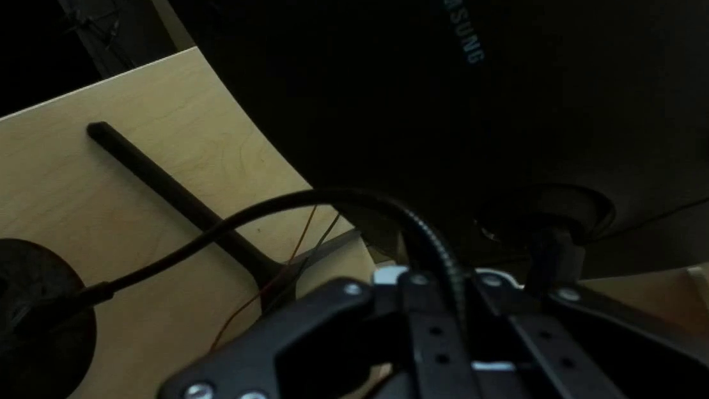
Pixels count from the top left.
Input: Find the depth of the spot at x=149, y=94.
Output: About 515 millimetres from the camera.
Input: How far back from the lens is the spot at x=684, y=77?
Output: I'd estimate 363 millimetres.
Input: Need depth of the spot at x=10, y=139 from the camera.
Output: Looks like 371 millimetres.
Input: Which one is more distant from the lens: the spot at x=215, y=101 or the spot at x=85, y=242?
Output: I think the spot at x=215, y=101.
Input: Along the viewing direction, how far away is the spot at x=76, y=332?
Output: Around 355 millimetres.
